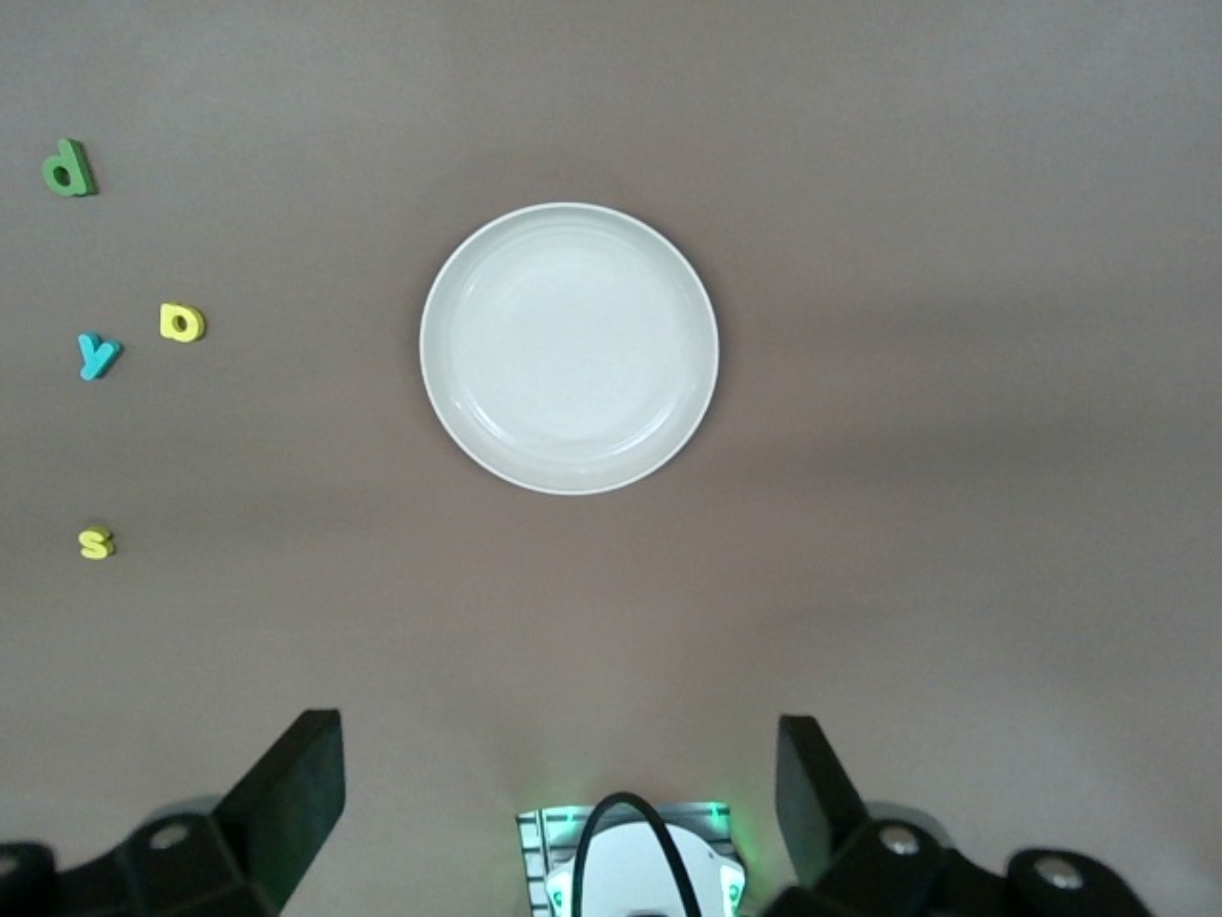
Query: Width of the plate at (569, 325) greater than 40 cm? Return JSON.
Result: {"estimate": false}
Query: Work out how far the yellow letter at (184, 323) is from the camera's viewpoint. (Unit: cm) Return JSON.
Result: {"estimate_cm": 50.9}
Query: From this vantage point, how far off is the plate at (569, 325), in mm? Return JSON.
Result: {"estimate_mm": 502}
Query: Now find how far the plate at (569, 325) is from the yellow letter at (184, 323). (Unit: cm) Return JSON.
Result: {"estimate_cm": 26.8}
